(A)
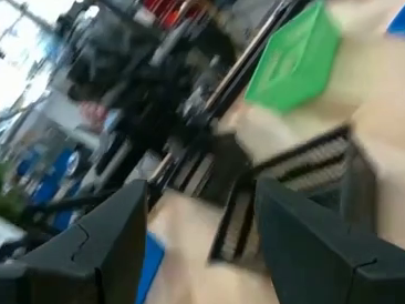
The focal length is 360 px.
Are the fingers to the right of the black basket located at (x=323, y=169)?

no

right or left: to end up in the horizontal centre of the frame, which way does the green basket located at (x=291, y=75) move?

left

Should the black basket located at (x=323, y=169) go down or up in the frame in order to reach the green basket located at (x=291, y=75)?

up

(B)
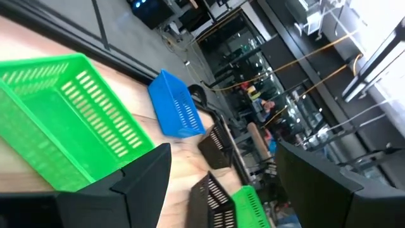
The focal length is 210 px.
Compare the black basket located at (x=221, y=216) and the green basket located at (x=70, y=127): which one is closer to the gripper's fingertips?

the green basket

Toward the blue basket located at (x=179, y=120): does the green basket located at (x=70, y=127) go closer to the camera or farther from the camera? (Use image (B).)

farther

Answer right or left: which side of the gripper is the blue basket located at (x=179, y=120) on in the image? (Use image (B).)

left

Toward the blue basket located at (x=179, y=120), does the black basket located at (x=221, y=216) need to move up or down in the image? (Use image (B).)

up

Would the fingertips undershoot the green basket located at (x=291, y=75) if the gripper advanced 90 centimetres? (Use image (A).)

no

